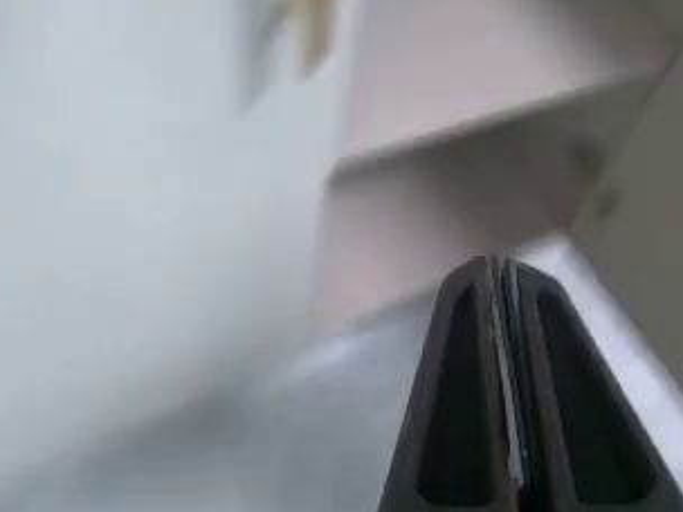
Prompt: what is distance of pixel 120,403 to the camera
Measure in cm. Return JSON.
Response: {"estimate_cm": 75.2}

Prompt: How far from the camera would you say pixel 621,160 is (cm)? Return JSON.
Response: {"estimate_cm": 80.7}

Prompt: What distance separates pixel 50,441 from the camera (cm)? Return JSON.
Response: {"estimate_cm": 73.8}

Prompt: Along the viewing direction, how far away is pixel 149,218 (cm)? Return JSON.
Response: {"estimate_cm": 54.0}

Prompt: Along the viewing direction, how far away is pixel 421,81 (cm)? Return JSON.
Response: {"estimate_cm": 61.0}

